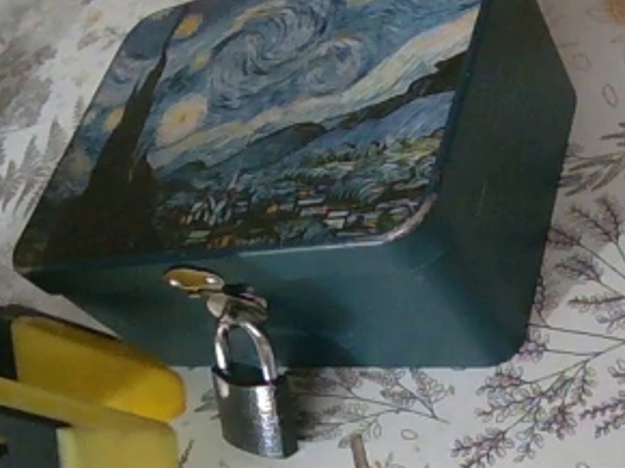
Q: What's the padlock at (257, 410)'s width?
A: Just about 2.3 centimeters.
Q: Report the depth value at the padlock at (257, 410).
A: 28.1 centimeters, roughly.
